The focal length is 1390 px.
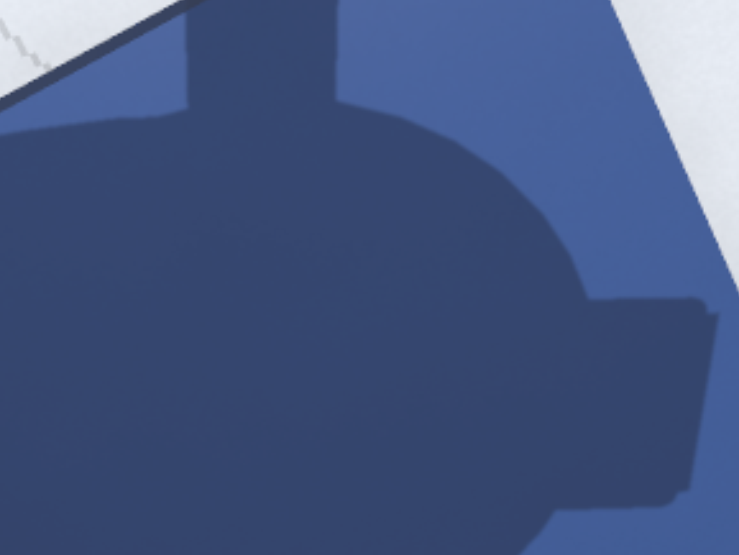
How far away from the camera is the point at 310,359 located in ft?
0.529

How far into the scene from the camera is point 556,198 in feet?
0.507

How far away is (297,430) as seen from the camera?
6.54 inches

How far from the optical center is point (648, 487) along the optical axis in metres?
0.176

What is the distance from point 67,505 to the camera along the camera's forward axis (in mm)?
168

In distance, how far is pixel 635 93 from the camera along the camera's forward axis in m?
0.149

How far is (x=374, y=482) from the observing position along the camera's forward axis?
0.171m

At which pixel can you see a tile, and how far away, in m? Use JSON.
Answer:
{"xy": [303, 331], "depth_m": 0.159}

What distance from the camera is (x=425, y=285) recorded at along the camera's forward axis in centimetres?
15.8
